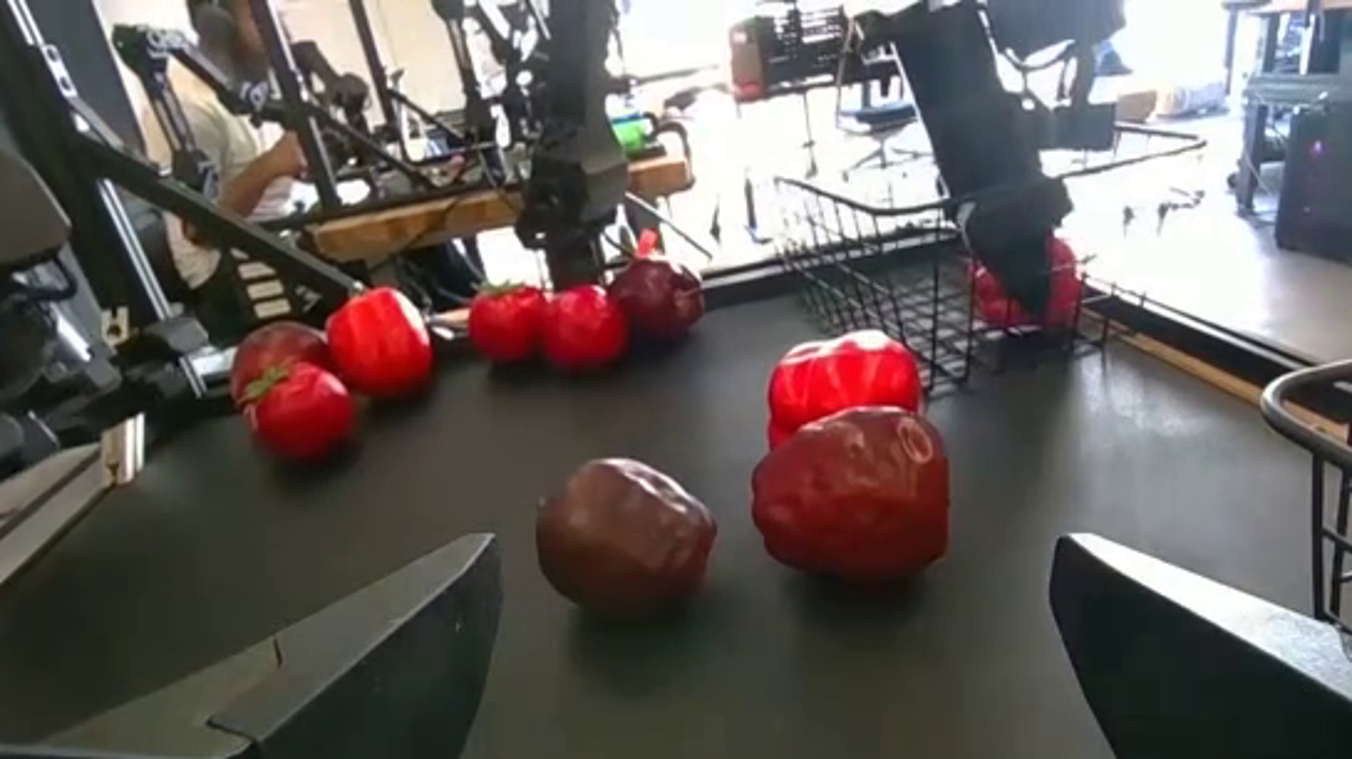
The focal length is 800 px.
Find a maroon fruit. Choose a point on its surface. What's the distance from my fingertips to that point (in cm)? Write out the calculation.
Where the fingertips would meet: pixel (804, 586), depth ~ 10.9 cm
Maroon fruit: pixel (626, 537), depth ~ 34.3 cm
Ahead = object depth - fingertip depth = 34.3 - 10.9 = 23.4 cm
Right of the fingertips ~ -5.3 cm
Down from the fingertips ~ 1.9 cm
Straight-line distance = sqrt(ahead**2 + right**2 + down**2) = sqrt(23.4**2 + (-5.3)**2 + 1.9**2) = 24.1 cm
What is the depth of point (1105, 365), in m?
0.51
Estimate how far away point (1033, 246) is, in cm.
52.0
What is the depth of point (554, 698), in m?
0.33
